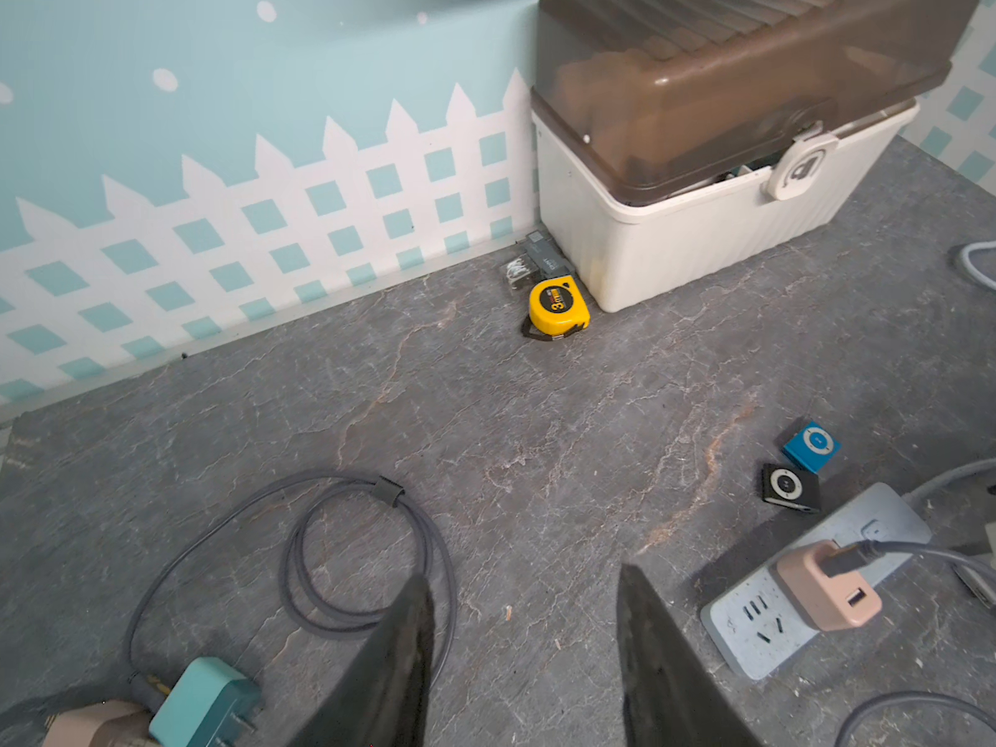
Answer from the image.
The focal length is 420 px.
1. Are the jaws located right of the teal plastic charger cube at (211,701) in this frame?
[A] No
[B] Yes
[B]
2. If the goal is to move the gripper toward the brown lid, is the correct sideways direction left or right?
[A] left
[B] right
[B]
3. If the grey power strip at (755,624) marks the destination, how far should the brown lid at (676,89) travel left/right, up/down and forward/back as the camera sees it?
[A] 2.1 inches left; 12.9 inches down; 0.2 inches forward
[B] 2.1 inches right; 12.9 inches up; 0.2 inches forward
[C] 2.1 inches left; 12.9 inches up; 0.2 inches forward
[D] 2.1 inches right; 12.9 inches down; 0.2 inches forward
[D]
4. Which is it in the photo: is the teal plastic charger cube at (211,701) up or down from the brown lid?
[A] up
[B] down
[B]
